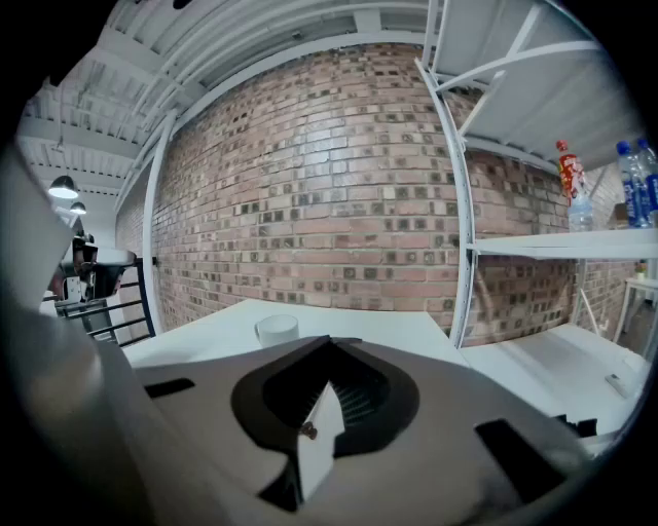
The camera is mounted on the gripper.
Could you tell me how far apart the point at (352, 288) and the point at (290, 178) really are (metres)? 0.571 m
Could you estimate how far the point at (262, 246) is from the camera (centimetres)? 72.1 cm
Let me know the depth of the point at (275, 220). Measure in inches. 27.4 in
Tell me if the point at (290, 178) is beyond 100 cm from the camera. no
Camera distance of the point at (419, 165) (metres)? 0.513 m
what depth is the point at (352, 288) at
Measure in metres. 0.616 m
